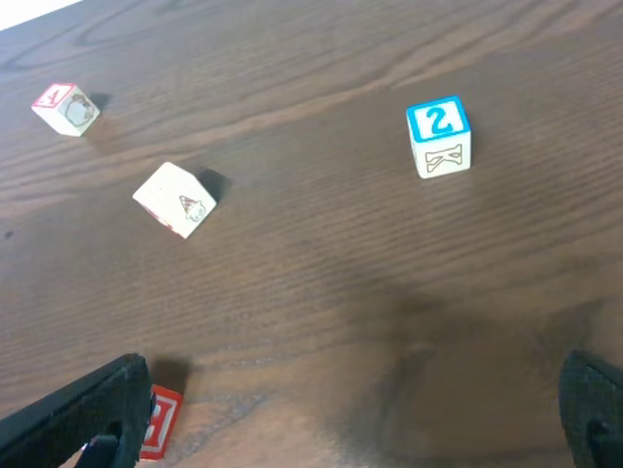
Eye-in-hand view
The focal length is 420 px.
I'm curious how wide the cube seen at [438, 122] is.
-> 3.0 cm
